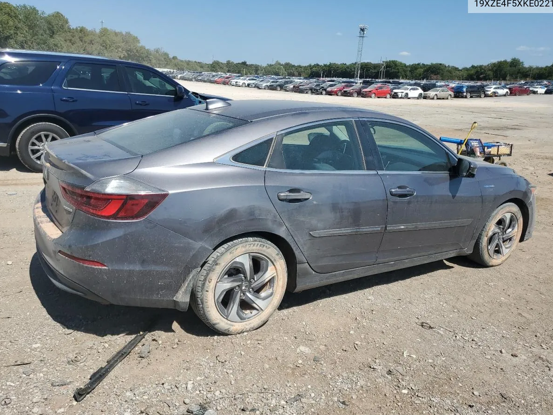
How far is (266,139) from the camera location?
10.9 ft

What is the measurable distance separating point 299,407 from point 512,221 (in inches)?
136

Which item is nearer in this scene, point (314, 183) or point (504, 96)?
point (314, 183)

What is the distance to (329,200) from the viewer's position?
344cm

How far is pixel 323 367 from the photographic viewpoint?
9.91 feet

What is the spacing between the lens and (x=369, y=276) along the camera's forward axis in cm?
453

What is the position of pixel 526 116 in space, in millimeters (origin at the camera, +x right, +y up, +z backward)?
(14711, 5349, -27051)

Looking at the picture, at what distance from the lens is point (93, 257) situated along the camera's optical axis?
281cm

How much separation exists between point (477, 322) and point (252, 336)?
186 cm

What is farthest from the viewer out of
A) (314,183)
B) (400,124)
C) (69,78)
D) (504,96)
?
(504,96)

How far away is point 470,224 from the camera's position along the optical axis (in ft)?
14.5

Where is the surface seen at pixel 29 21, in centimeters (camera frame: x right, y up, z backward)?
(-4286, 3235, -8057)

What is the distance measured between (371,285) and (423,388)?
4.91ft

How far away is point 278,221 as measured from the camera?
3.22m

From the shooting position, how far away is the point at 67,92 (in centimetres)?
755

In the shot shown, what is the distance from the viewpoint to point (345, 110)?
3.90m

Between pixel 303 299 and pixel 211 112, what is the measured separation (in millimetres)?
1767

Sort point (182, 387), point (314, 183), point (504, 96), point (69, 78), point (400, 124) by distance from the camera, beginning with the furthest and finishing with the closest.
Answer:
1. point (504, 96)
2. point (69, 78)
3. point (400, 124)
4. point (314, 183)
5. point (182, 387)

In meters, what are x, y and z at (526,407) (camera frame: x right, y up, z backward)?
(1.51, -1.21, -2.75)

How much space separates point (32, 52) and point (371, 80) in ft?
238

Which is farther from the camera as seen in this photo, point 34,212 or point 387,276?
point 387,276

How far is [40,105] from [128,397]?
6.10 metres

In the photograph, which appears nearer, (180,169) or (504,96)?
(180,169)
